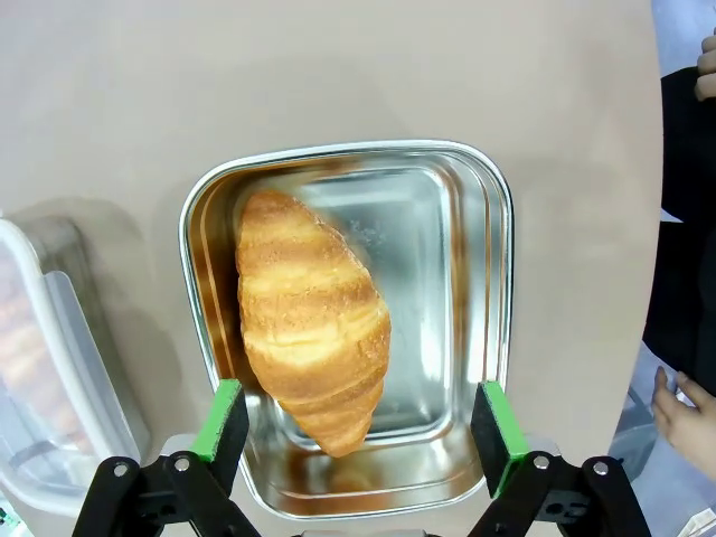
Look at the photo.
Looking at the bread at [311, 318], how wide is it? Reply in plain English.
Edge to edge, the bread at [311, 318] spans 2.7 inches.

